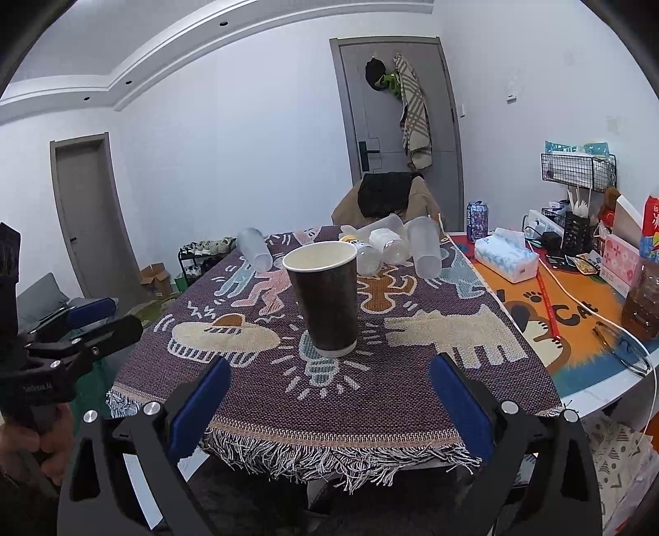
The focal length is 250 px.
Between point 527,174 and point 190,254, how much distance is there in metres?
2.579

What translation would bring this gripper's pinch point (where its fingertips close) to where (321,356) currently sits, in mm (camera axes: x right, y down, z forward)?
(-12, 65, 208)

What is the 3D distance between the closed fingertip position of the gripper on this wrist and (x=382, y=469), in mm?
141

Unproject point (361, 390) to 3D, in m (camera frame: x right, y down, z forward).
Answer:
(0.036, 0.125, 0.272)

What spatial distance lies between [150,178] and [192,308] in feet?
7.930

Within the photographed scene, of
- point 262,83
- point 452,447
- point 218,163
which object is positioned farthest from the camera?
point 218,163

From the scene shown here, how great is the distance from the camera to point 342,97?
155.9 cm

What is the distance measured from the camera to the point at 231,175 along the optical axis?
193.7 centimetres

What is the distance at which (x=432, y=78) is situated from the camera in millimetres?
1373

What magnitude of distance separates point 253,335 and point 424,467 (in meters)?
0.318

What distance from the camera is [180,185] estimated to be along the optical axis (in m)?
1.995

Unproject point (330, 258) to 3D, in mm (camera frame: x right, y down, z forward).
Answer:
(1, -30, 325)

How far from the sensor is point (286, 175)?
1907mm

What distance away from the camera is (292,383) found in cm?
29.9

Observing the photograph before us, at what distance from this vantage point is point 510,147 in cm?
94.1

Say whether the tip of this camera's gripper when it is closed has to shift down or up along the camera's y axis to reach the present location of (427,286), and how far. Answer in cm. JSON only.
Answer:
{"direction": "up", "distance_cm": 2.8}

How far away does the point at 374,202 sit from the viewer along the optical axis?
1.205 meters

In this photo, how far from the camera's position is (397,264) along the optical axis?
56.3 cm

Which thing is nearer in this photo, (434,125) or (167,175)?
(434,125)

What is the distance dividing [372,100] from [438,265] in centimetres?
173.3

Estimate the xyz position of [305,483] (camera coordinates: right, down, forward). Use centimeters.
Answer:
(-2.4, 20.3, 19.5)

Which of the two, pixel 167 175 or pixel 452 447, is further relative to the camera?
pixel 167 175

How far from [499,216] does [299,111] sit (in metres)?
1.631

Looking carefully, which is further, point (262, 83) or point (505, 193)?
point (262, 83)

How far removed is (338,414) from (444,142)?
2.048 meters

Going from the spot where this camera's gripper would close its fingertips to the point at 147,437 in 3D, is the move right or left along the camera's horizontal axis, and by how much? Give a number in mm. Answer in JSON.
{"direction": "left", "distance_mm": 56}

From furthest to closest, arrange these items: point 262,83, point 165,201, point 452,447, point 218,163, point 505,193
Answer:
1. point 165,201
2. point 218,163
3. point 262,83
4. point 505,193
5. point 452,447
